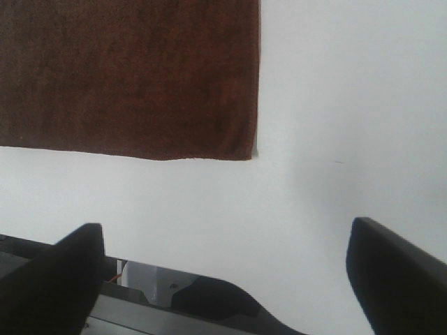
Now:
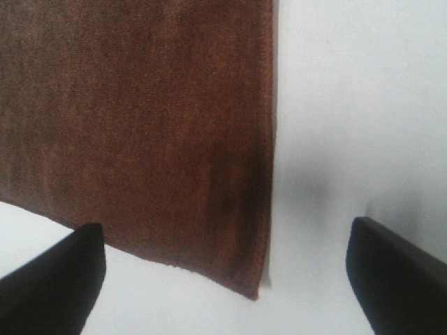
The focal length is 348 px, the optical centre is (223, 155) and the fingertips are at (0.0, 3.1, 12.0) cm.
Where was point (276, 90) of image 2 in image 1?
[260, 30]
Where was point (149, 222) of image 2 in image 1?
[170, 132]
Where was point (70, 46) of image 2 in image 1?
[112, 16]
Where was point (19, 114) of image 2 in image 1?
[57, 71]
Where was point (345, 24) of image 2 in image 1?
out of view
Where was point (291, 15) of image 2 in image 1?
out of view
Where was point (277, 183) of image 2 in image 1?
[262, 86]
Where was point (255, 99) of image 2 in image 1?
[247, 35]
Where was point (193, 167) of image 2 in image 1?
[205, 85]
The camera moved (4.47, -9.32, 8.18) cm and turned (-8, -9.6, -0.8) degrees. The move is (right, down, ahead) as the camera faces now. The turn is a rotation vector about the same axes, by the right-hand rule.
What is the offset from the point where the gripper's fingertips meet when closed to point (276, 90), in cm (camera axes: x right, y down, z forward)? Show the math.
In image 1: (260, 30)
Lens distortion: small
With the camera's turn undone = (260, 30) rotated by (8, 9.6, 0.8) degrees = (327, -33)
Disparity in y = -33 - 90 = -123 px
Pixels from centre = -33 - 155 = -188 px
Depth = (focal length * move down - pixels from centre * move ahead) / disparity = (348 * (-9.32) - (-188) * 8.18) / (-123) = (-3243.36 - (-1537.84)) / (-123) = -1705.52 / (-123) = 13.9 cm
Right of the camera = (x - centre x) * depth / focal length = (276 - 223) * 13.9 / 348 = 2.1 cm
Down from the camera = (y - centre y) * depth / focal length = (90 - 155) * 13.9 / 348 = -2.6 cm
From the fingertips = (right, down, depth) - fingertips = (2.1, -2.6, 13.9) - (0.0, 3.1, 12.0) = (2.1, -5.7, 1.9) cm
Between the fingers? no
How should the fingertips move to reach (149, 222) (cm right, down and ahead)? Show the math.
In image 1: (170, 132)
Lens distortion: small
With the camera's turn undone = (170, 132) rotated by (8, 9.6, 0.8) degrees = (229, 83)
Disparity in y = 83 - 222 = -139 px
Pixels from centre = 83 - 155 = -72 px
Depth = (focal length * move down - pixels from centre * move ahead) / disparity = (348 * (-9.32) - (-72) * 8.18) / (-139) = (-3243.36 - (-588.96)) / (-139) = -2654.4 / (-139) = 19.1 cm
Right of the camera = (x - centre x) * depth / focal length = (149 - 223) * 19.1 / 348 = -4.1 cm
Down from the camera = (y - centre y) * depth / focal length = (222 - 155) * 19.1 / 348 = 3.7 cm
From the fingertips = (right, down, depth) - fingertips = (-4.1, 3.7, 19.1) - (0.0, 3.1, 12.0) = (-4.1, 0.6, 7.1) cm
Between the fingers? no
